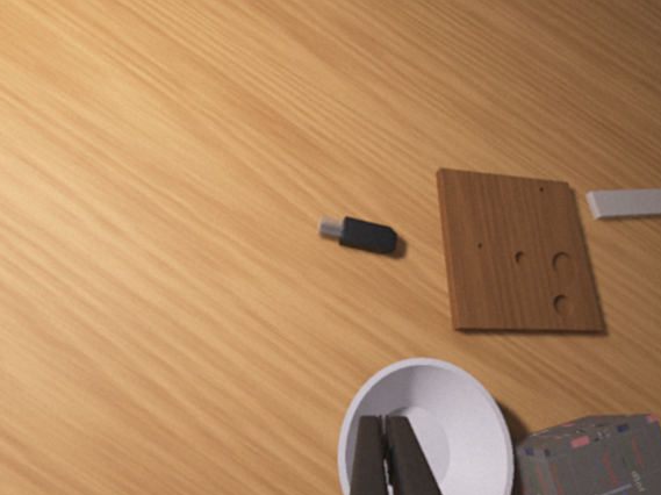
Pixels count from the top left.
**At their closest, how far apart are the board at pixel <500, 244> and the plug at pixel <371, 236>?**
approx. 4 centimetres

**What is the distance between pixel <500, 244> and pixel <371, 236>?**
approx. 10 centimetres

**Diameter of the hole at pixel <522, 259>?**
approx. 1 centimetre

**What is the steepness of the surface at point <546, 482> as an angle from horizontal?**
approx. 90 deg

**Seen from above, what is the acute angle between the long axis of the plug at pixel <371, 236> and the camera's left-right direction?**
approx. 9 deg

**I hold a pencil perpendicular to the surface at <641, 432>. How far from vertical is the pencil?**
approx. 0 deg

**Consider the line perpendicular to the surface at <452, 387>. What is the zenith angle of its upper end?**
approx. 53 deg

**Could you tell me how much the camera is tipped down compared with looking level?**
approx. 66 deg

